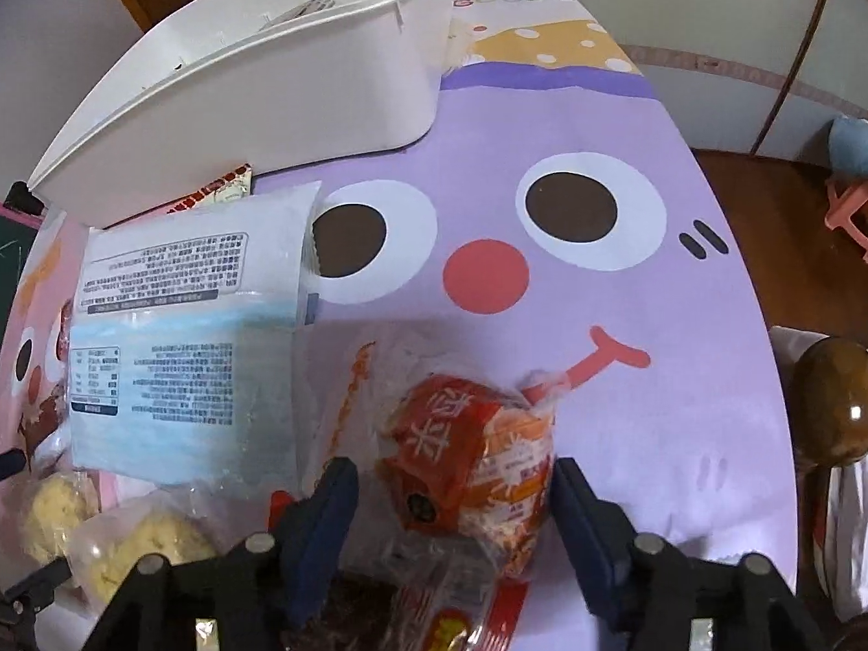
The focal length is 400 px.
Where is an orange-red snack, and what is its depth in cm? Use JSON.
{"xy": [468, 466], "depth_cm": 9.6}
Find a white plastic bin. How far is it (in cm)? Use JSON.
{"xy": [223, 87], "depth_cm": 11.9}
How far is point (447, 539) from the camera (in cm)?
10.2
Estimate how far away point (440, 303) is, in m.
0.149
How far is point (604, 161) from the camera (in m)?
0.161
